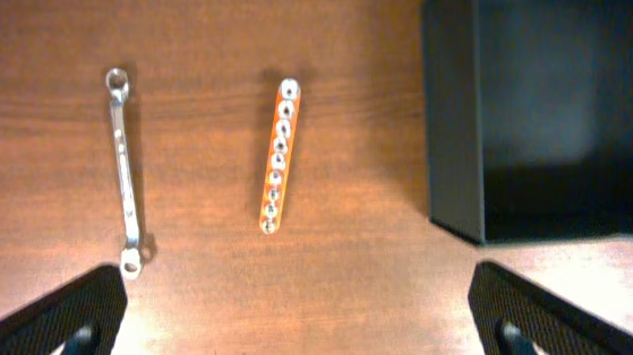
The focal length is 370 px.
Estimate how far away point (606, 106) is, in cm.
30.3
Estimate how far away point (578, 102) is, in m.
0.302
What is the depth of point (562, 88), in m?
0.302
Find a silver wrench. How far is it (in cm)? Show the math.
Position in the image: (116, 78)
Endpoints: (116, 68), (132, 279)
Size in pixels = sqrt((132 - 116)**2 + (279 - 68)**2) = 212 px
Physical size ~ 17.2 cm
Distance = focal length * physical size / size in pixels = 370 * 17.2 / 212 = 30.0 cm
